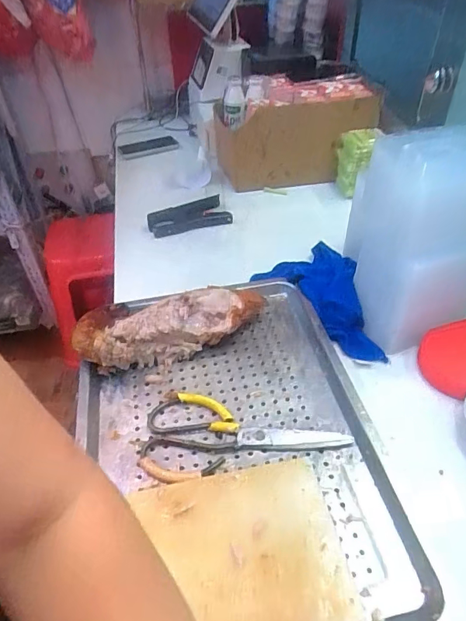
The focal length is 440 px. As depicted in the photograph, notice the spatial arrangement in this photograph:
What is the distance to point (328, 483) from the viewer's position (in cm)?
47.9

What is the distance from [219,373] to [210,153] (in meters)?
0.850

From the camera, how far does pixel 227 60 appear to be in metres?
1.162

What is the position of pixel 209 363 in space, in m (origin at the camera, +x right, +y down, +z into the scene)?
(-0.034, 0.076, 0.623)

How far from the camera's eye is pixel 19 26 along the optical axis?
134.0 cm

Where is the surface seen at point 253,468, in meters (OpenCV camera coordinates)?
(0.022, 0.174, 0.484)

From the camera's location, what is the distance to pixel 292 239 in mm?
1035

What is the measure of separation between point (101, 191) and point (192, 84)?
2.052ft

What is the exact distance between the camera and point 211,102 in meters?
1.219

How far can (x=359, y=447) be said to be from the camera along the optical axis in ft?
1.667

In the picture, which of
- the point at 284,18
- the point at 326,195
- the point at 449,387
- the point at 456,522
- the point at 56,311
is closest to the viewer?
the point at 456,522

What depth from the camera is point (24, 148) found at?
6.004ft

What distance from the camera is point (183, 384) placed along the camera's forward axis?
60.0 centimetres

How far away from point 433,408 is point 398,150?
1.095 ft

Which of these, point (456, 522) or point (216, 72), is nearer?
point (456, 522)

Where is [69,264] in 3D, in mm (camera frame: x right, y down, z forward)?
(-569, -162, 1535)

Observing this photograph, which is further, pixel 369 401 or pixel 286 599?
pixel 369 401

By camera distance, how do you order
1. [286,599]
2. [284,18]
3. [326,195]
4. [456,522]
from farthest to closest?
[284,18], [326,195], [456,522], [286,599]

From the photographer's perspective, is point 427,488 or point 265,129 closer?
point 427,488

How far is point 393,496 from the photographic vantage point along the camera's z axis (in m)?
0.468

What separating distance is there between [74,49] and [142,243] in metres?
0.761

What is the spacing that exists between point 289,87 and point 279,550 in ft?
3.142

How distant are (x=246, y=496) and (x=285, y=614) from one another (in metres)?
0.108
